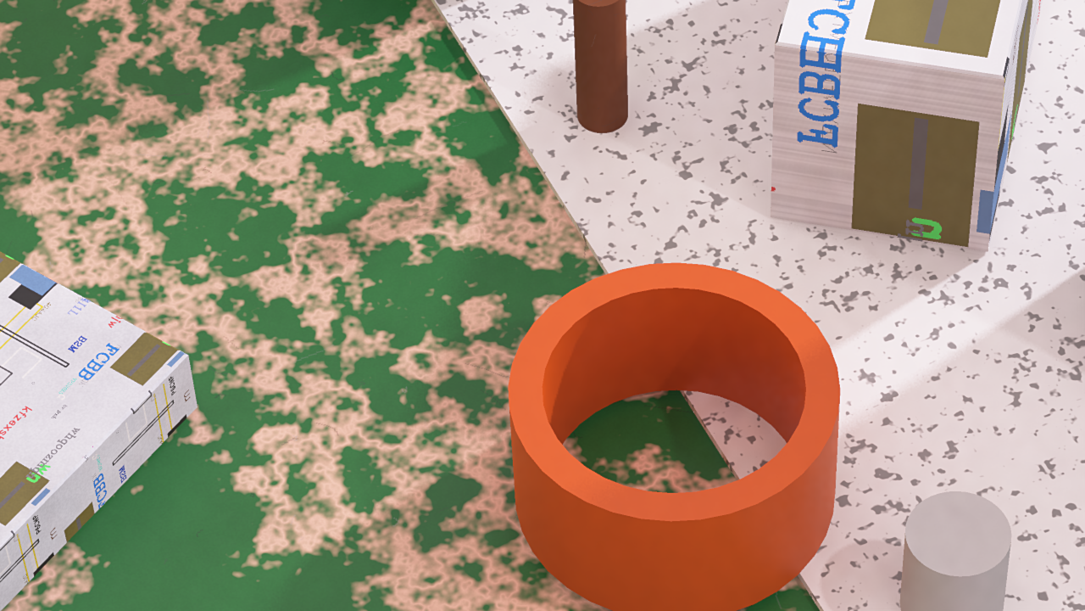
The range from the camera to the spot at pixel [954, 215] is 1086 mm.
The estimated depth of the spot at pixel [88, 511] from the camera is 1040 mm.
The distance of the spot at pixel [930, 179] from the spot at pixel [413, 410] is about 175 mm.
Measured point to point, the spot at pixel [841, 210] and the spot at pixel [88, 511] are 254 mm apart.
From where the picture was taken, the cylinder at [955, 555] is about 979 mm away.
